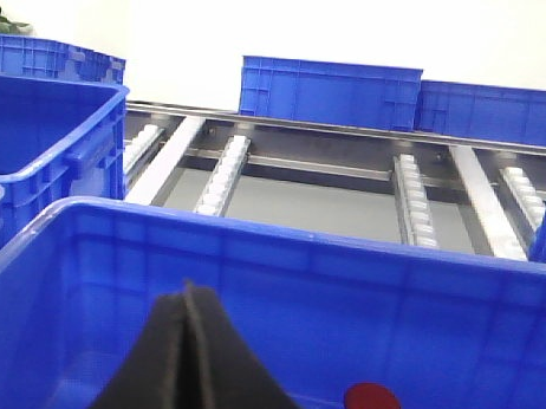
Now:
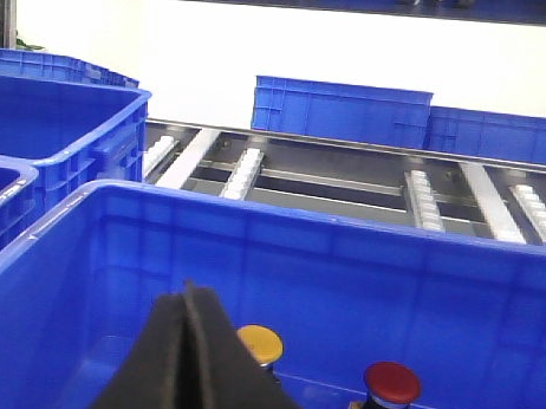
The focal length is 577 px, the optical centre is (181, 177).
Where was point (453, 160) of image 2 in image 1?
[442, 143]
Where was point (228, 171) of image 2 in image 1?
[214, 160]
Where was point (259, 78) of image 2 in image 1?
[246, 58]
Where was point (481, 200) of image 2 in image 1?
[470, 186]
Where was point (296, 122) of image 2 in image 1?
[284, 102]
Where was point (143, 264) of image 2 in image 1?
[118, 281]
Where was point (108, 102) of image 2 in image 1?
[84, 100]
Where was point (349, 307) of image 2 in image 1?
[329, 323]
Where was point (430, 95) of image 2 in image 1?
[420, 71]
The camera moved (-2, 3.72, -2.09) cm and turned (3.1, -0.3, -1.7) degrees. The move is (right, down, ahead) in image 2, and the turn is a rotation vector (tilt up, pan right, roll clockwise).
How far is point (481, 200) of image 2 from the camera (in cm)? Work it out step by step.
Match in image 1: (470, 186)
Lens distortion: small
Without the rotation = (470, 186) rotated by (-3.1, 0.3, 1.7) degrees = (474, 226)
Parallax in y = 226 - 200 = 26 px
Pixels from centre = 226 - 177 = 49 px
Depth = (focal length * move down - pixels from centre * move ahead) / parallax = (577 * 3.72 - 49 * (-2.09)) / 26 = (2146.44 - (-102.41)) / 26 = 2248.85 / 26 = 86.5 cm
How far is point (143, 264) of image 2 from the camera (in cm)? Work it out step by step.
Match in image 1: (118, 281)
Lens distortion: small
Without the rotation = (118, 281) rotated by (-3.1, 0.3, 1.7) degrees = (117, 312)
Parallax in y = 312 - 264 = 48 px
Pixels from centre = 312 - 177 = 135 px
Depth = (focal length * move down - pixels from centre * move ahead) / parallax = (577 * 3.72 - 135 * (-2.09)) / 48 = (2146.44 - (-282.15)) / 48 = 2428.59 / 48 = 50.6 cm
